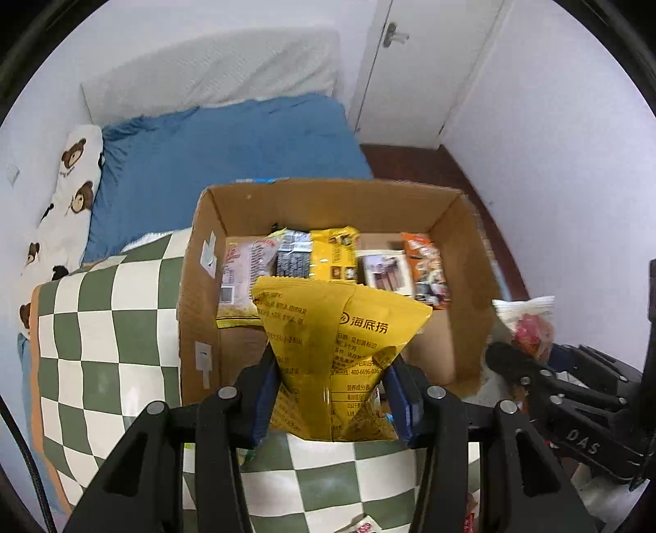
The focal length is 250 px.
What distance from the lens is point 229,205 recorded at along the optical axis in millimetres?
275

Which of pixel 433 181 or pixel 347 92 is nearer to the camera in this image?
pixel 347 92

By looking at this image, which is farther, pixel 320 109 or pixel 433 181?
pixel 433 181

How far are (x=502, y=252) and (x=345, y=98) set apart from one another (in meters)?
1.501

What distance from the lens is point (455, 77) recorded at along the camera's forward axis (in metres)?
1.203

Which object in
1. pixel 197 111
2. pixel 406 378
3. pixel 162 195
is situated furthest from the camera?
pixel 197 111

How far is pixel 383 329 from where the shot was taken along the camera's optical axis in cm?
9.1

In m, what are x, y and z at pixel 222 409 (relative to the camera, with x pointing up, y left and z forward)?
(-0.042, 0.034, 0.066)

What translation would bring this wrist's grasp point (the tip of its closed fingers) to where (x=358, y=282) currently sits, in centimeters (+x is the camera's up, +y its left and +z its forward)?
(2.7, -3.5, 18.7)

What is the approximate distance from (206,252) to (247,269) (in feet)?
0.173

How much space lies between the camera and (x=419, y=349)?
310 millimetres

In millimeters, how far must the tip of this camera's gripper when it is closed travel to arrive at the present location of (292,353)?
40

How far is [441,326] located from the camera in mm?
328

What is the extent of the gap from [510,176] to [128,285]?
1946mm

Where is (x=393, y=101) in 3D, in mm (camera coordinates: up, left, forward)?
(1219, -437, 1399)

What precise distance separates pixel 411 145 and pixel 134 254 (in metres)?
2.108

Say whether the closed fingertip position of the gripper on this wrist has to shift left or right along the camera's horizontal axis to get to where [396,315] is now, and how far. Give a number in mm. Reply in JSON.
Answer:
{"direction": "right", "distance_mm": 25}

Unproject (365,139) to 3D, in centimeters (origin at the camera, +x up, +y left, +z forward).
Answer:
(104.3, -26.1, 170.4)

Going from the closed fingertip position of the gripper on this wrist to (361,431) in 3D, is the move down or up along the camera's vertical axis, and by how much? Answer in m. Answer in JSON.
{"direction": "down", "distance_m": 0.035}

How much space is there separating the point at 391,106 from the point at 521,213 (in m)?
1.159

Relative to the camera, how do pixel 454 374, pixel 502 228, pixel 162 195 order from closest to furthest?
pixel 454 374
pixel 162 195
pixel 502 228

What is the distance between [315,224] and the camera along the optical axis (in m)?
0.334

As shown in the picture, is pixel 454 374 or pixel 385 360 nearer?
pixel 385 360

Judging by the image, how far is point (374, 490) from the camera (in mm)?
237

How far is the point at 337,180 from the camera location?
0.267m

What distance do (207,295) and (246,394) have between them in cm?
21.2

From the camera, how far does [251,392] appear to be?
0.079 metres
